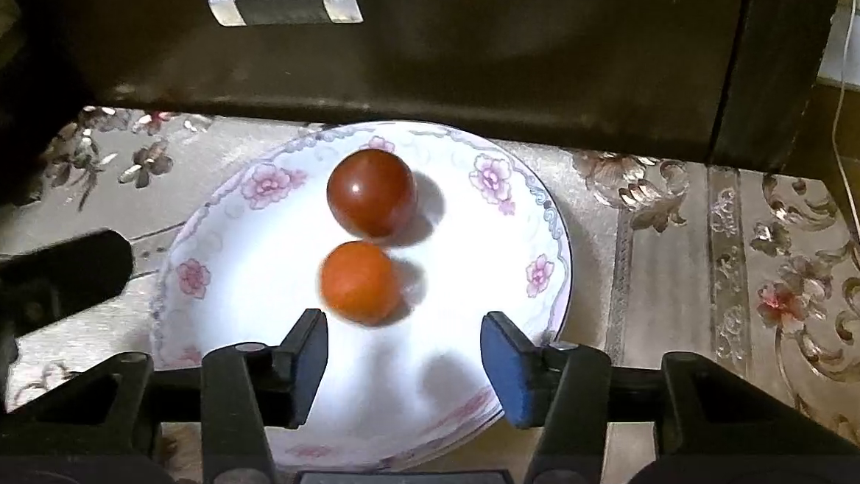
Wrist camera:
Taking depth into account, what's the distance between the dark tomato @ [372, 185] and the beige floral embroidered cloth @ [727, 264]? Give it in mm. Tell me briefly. About 171 millimeters apart.
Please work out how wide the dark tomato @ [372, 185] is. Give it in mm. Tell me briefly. 40 millimeters, roughly.
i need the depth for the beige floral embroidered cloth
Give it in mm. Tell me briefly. 224 millimeters from the camera.
